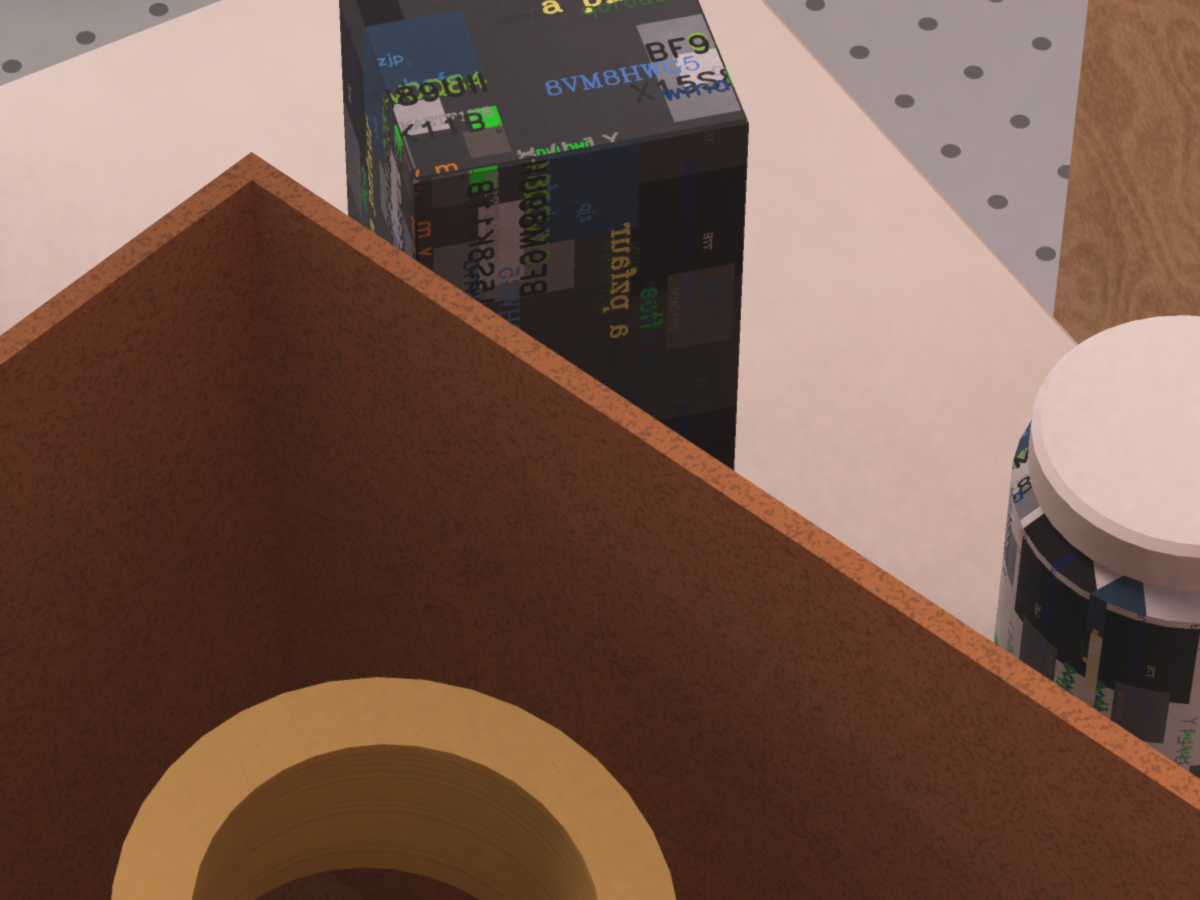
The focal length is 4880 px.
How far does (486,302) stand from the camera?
1.02 metres

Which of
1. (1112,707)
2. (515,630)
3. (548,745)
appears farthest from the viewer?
(1112,707)

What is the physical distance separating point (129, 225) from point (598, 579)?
0.34 meters

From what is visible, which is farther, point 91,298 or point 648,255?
point 648,255

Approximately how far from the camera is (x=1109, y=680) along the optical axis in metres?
1.09

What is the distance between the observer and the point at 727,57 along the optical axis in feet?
4.34

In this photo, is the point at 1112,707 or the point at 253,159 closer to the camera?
the point at 253,159

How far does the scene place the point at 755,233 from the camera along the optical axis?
127.7 cm

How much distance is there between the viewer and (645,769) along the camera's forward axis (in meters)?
1.00

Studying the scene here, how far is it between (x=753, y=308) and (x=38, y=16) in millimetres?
1513

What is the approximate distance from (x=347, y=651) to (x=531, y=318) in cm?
8.8

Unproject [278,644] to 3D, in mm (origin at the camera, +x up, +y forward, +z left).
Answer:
(-43, 1082, 71)

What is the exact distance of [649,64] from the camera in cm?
101.6

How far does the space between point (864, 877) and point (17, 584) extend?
0.593ft

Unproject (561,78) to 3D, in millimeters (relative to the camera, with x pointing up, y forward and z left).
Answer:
(77, 1013, 8)

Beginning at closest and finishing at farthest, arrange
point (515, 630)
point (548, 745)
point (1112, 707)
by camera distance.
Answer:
point (548, 745) → point (515, 630) → point (1112, 707)

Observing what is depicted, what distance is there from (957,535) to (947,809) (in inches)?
11.15

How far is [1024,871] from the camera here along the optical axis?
0.92 m

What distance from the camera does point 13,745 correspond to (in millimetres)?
1017

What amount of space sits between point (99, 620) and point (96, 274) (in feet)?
0.30

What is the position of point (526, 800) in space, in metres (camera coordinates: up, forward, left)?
(-0.066, 0.918, 0.014)

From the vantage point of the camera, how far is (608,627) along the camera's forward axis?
978 millimetres

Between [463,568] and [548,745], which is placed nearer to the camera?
[548,745]
